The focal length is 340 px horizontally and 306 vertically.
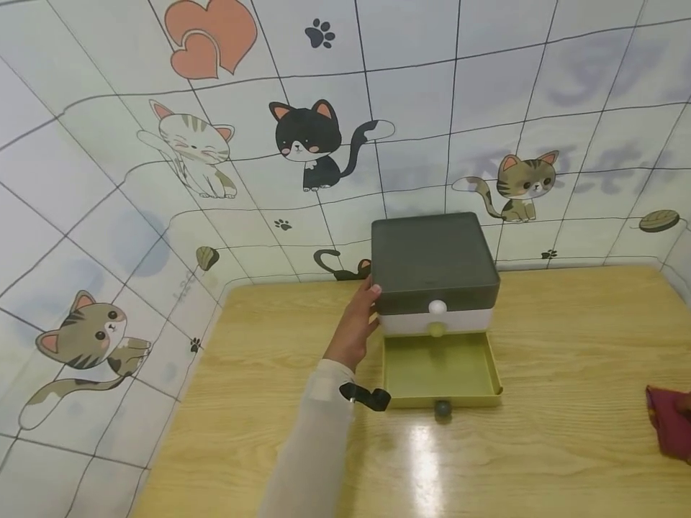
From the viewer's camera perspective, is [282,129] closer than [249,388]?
Yes

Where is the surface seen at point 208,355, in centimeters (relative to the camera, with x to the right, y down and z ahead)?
(-28.9, 22.8, 75.6)

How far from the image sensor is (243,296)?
0.855 m

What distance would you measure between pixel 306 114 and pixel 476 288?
0.388m

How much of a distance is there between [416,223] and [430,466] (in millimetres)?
450

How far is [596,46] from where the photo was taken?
1.414 feet

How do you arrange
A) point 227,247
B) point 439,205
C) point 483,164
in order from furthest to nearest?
point 227,247 > point 439,205 > point 483,164

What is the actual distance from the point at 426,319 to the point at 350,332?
0.149 meters

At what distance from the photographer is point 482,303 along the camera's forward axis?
52.9cm

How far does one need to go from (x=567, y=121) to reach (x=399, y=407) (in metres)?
0.597

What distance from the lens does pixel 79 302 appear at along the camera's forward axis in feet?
1.643

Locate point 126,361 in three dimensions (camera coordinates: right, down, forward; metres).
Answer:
(-0.339, 0.177, 0.564)

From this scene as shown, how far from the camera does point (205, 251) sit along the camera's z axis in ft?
2.508

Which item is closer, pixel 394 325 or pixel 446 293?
pixel 446 293

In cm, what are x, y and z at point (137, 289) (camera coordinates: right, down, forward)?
(-33.7, 5.5, 59.1)

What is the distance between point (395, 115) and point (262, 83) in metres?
0.192

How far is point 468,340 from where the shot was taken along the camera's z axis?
633 millimetres

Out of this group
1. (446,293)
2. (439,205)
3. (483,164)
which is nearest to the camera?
(446,293)

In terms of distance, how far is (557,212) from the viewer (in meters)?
0.651

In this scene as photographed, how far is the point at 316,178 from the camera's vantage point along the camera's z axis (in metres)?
0.605

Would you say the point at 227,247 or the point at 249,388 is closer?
the point at 249,388

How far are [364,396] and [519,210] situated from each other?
492mm

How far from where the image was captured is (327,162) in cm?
58.8
